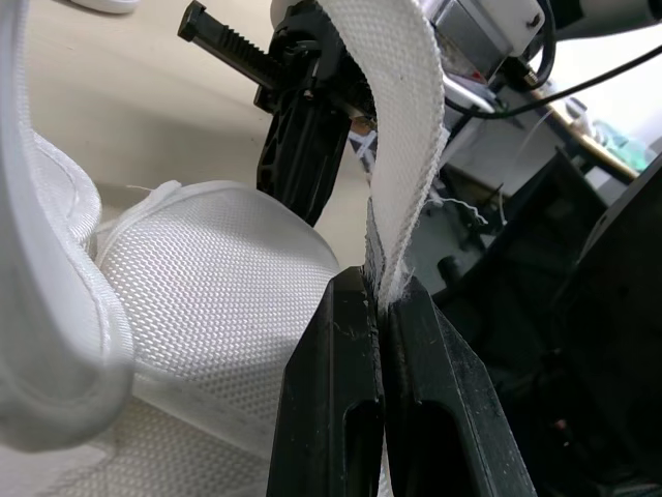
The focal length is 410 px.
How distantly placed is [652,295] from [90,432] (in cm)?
24.6

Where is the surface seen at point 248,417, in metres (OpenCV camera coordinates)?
(-0.016, 0.032, 0.078)

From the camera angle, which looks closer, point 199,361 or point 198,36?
point 199,361

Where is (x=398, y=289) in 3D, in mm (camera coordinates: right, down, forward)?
(12, 7, 73)

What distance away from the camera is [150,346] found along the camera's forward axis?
76 mm

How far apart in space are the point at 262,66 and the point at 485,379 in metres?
0.15

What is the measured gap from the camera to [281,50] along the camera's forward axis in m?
0.17

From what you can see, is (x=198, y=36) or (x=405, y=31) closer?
(x=405, y=31)

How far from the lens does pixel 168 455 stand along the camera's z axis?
73mm

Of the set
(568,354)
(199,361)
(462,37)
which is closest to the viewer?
(199,361)

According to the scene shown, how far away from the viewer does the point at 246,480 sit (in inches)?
2.91

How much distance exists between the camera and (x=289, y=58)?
6.68 inches

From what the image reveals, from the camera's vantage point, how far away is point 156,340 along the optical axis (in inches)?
3.07

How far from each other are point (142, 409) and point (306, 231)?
83mm

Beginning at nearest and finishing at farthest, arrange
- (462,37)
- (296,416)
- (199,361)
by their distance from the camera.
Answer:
1. (296,416)
2. (199,361)
3. (462,37)

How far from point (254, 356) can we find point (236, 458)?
0.070ft

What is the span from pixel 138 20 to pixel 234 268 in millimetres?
273

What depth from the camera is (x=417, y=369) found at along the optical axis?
0.199ft

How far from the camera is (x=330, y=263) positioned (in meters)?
0.14

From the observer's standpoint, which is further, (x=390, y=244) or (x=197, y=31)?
(x=197, y=31)

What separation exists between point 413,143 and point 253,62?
125 mm

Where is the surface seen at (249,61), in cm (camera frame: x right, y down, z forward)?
(-3.3, -7.7, 16.4)

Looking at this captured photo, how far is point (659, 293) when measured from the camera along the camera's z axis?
0.20 m
